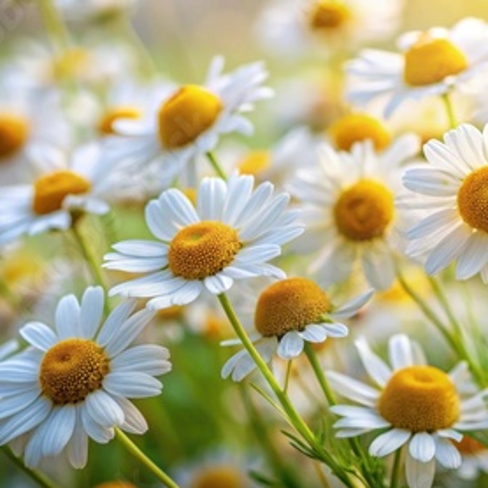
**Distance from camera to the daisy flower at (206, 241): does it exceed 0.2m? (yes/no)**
Yes.

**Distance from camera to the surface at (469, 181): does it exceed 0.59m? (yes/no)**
No.

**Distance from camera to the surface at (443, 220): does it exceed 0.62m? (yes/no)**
No.

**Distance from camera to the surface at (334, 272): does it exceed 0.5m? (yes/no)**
No.

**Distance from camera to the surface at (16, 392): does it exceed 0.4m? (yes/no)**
No.

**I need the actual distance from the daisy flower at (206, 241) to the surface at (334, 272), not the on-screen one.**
0.050m.

